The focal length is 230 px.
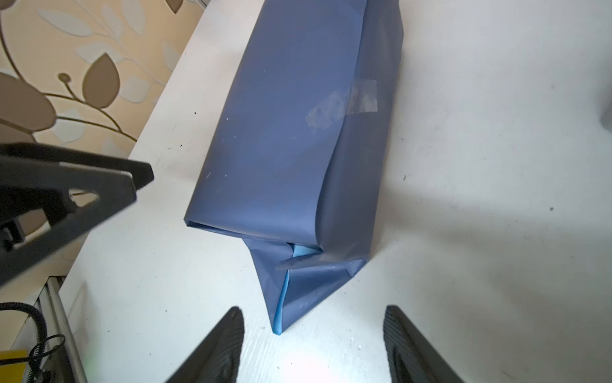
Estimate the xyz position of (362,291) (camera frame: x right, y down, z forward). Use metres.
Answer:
(0.042, 0.068, 0.164)

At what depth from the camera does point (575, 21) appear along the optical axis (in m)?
0.145

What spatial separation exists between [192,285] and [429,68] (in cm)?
32.1

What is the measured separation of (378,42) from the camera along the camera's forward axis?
0.514ft

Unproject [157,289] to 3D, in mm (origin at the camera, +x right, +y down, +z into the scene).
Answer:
(-192, 118, 299)

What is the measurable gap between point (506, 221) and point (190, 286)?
30.0 centimetres

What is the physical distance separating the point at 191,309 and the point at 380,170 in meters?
0.243

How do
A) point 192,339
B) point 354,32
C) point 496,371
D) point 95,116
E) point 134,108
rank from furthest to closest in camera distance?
point 134,108 → point 95,116 → point 192,339 → point 354,32 → point 496,371

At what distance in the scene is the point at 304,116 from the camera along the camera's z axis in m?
0.146

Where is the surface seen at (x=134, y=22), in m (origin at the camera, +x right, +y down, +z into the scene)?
(-0.391, -0.363, 0.527)

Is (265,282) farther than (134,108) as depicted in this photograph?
No

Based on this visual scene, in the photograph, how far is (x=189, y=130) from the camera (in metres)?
0.394

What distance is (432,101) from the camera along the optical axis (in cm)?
18.0

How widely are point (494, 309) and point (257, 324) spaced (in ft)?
0.577

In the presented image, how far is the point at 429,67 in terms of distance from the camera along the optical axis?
0.629 feet

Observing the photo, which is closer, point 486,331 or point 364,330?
point 486,331

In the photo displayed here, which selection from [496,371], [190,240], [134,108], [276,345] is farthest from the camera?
[134,108]

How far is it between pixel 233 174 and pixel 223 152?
0.027 m

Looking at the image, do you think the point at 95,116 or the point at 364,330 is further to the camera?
the point at 95,116

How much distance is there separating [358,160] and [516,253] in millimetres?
104

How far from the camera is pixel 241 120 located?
7.09 inches

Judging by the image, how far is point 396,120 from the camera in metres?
0.192

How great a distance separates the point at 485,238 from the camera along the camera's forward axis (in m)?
0.136
